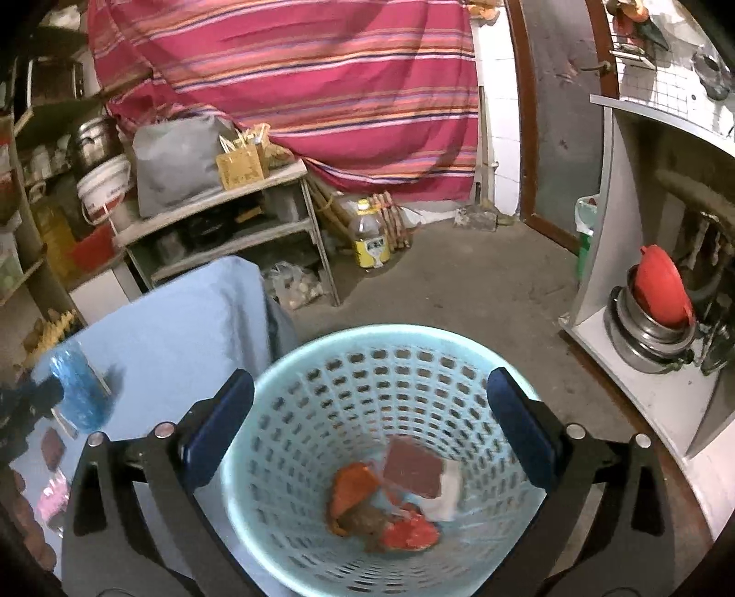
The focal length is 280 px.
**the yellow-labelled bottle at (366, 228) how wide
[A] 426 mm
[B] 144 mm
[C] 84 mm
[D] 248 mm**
B

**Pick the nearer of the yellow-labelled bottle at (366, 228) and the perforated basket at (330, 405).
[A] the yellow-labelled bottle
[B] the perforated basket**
B

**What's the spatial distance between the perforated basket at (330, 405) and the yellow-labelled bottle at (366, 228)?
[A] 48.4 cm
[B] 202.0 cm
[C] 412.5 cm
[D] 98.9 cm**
D

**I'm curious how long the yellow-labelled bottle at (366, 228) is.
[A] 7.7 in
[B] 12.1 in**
B

